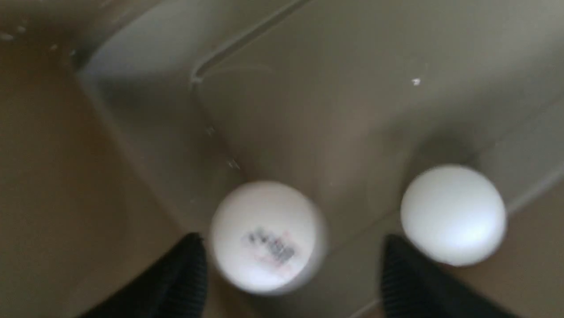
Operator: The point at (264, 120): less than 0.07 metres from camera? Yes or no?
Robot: no
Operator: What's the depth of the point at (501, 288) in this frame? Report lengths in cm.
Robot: around 16.5 centimetres
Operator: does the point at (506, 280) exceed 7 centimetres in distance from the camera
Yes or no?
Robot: yes
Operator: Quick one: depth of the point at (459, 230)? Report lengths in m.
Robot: around 0.150 metres
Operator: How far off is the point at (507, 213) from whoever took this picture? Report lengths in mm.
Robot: around 190 millimetres
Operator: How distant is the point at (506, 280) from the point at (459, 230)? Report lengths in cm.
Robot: around 4.0 centimetres
